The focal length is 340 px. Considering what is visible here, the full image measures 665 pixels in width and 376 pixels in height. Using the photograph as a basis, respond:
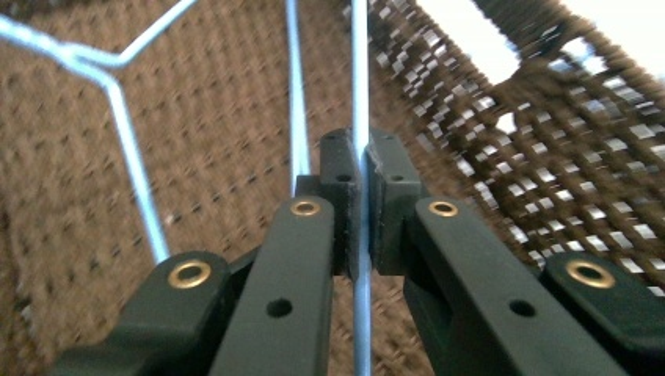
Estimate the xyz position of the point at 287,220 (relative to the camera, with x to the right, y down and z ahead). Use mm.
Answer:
(-10, 7, 76)

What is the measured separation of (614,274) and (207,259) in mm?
76

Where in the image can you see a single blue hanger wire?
(361, 71)

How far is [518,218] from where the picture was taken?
0.203 m

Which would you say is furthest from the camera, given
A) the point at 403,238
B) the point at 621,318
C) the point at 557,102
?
the point at 557,102

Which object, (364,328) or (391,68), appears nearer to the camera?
(364,328)

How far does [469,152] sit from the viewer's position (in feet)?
0.697

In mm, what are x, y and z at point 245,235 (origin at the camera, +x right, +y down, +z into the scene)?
(-47, 27, 188)

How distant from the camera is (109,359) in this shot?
0.146ft

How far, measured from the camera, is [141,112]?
0.669 ft

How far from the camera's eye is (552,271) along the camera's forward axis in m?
0.062

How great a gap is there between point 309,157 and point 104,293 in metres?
0.130

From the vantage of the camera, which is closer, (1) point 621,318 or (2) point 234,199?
(1) point 621,318

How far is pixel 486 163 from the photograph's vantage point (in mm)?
204

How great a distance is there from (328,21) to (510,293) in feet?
0.827

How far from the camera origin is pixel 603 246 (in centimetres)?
16.6

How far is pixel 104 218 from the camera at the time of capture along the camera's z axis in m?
0.177

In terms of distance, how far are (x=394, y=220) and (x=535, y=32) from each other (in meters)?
0.128
